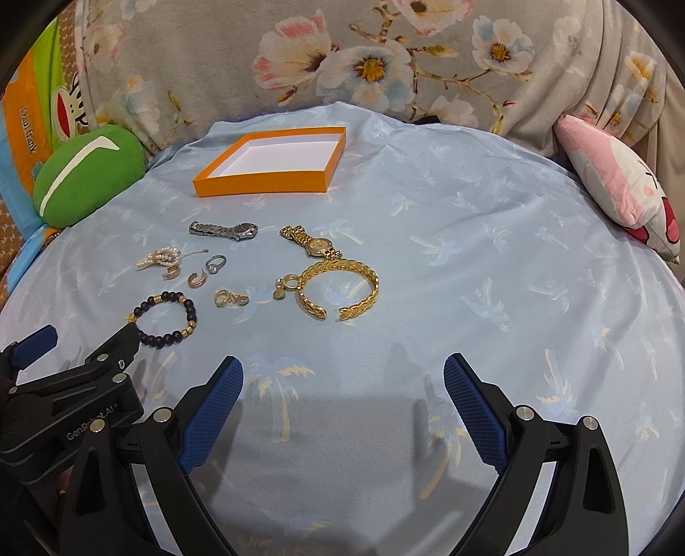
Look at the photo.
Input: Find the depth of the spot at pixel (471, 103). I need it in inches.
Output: About 18.2 in.
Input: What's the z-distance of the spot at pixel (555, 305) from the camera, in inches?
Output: About 6.9 in.
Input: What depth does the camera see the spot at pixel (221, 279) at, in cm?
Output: About 20.8 cm.
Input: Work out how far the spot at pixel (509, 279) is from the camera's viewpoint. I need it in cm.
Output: About 20.0 cm.
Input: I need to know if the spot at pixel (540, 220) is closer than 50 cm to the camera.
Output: Yes.
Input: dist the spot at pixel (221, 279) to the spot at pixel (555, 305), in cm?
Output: About 28.9 cm.
